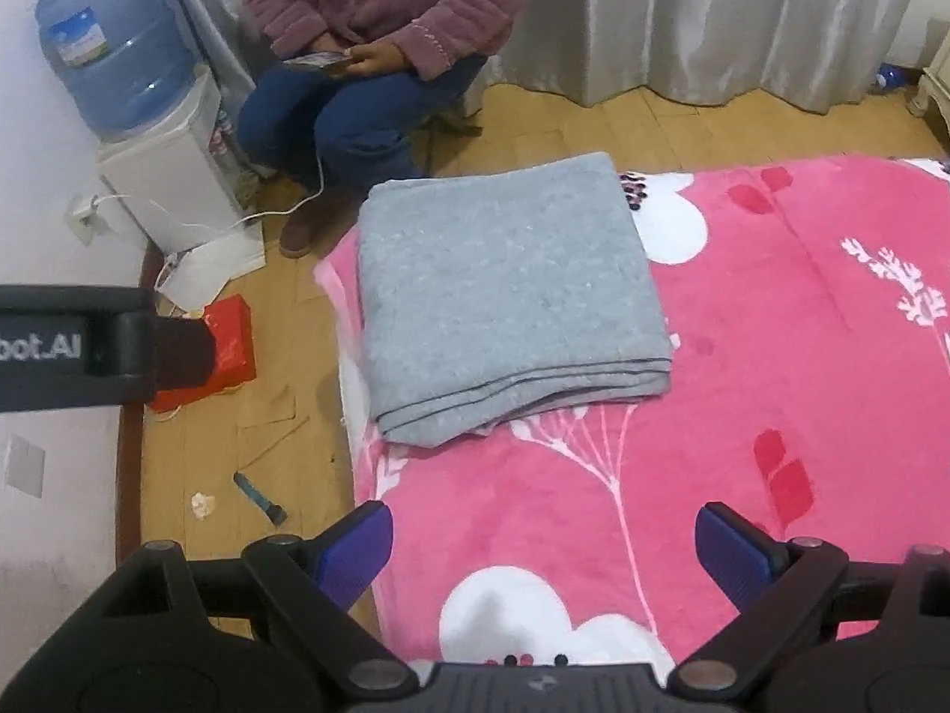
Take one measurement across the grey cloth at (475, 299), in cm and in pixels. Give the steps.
Actual span ≈ 23.9 cm
Endpoints: (363, 326), (647, 260)
Apparent span = √((647 − 363)² + (326 − 260)²) = 292 px
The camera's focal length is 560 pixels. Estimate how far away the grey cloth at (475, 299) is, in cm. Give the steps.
Distance = focal length × actual span / apparent span = 560 × 23.9 / 292 = 45.8 cm
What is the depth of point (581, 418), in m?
0.446
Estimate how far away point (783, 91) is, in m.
1.321
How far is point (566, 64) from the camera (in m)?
1.229
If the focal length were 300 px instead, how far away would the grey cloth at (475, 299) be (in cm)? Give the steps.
Distance = focal length × actual span / apparent span = 300 × 23.9 / 292 = 24.6 cm
